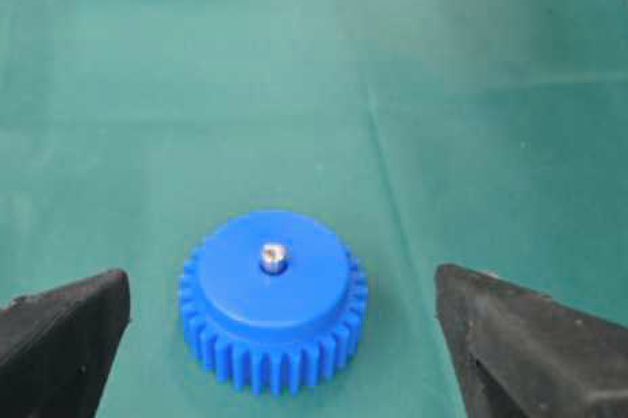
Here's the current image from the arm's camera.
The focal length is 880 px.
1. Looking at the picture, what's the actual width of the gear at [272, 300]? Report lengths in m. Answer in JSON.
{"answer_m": 0.087}
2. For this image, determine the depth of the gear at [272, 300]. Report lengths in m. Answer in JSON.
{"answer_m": 0.393}
